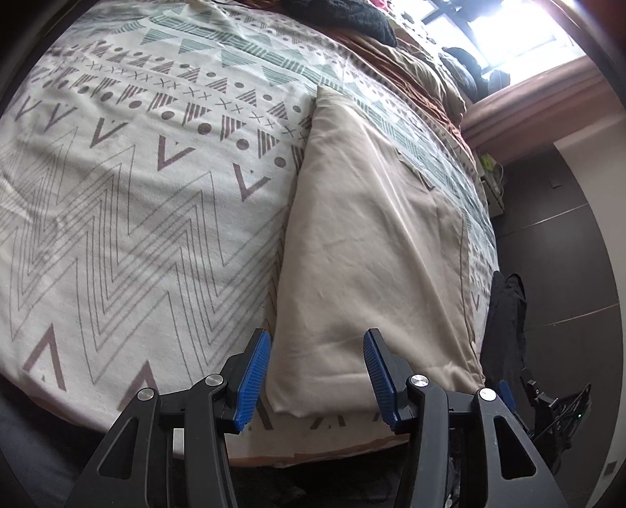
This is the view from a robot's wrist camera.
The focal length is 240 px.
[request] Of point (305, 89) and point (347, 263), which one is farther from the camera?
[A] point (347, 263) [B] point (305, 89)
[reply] B
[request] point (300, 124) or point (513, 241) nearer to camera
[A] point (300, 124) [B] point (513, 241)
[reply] A
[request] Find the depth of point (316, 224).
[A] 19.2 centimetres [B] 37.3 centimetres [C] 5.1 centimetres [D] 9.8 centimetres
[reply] A
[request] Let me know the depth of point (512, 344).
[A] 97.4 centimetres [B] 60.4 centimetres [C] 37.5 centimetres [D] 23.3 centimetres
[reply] C
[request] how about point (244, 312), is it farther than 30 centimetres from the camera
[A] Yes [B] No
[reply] B
